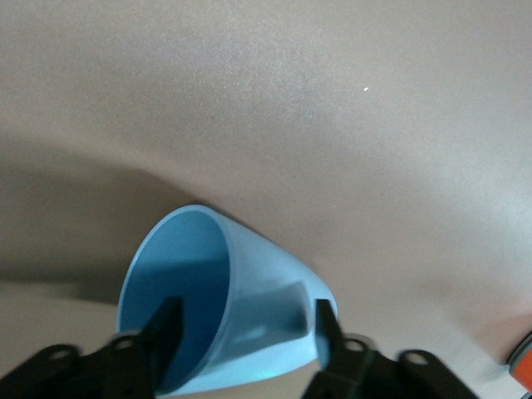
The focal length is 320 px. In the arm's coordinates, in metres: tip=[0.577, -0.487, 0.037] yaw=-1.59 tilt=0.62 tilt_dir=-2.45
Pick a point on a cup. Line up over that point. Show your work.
Cup: at (241, 308)
Spot straight below the gripper: (248, 324)
Offset right in the picture ≈ -0.011 m
Offset up in the picture ≈ 0.043 m
Picture right, in the arm's axes = (cos(yaw), sin(yaw)) = (cos(-1.59), sin(-1.59)) = (-0.019, -1.000)
Picture up, in the arm's axes = (-sin(yaw), cos(yaw)) = (1.000, -0.019)
Move = offset right × picture right + offset up × picture up = -0.011 × (-0.019, -1.000) + 0.043 × (1.000, -0.019) = (0.043, 0.010) m
New position = tip + move = (0.577, -0.487) + (0.043, 0.010) = (0.620, -0.477) m
Length of the move = √(0.043² + 0.010²) = 0.044 m
Already lined up (within 0.02 m)? 0.044 ≥ 0.02, so no
